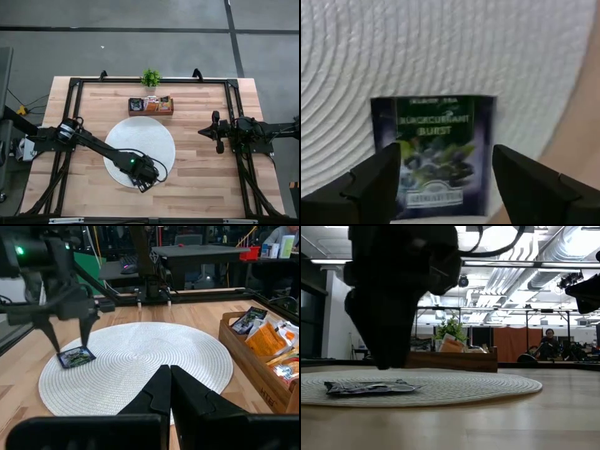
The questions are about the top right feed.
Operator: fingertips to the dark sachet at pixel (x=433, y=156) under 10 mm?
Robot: No
